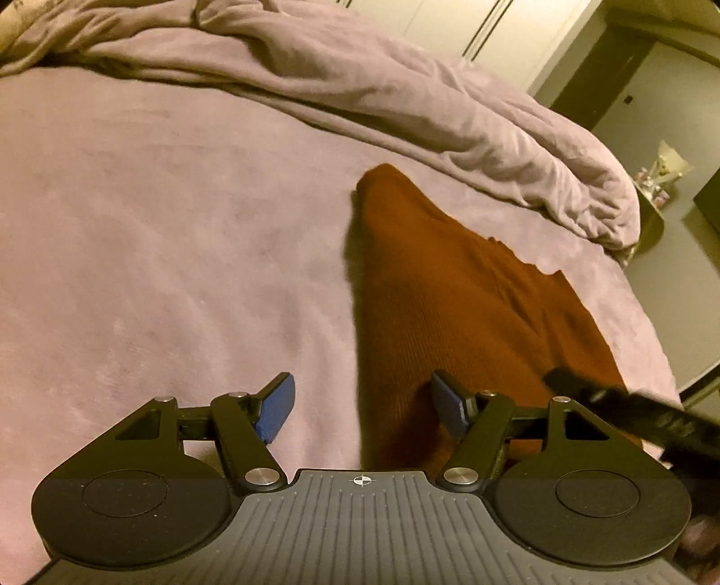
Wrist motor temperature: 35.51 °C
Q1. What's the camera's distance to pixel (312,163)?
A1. 0.331 metres

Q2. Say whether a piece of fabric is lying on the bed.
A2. Yes, a piece of fabric is lying on the bed.

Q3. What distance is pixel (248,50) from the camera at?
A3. 0.363 metres

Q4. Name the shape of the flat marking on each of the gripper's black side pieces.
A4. Round, like an oval

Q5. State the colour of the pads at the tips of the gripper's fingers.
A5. Dark blue

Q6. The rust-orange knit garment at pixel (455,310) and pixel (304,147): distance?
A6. 0.262 metres

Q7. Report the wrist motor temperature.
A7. The wrist motor temperature is 35.51 °C.

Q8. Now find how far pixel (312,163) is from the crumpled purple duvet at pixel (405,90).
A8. 0.201 metres

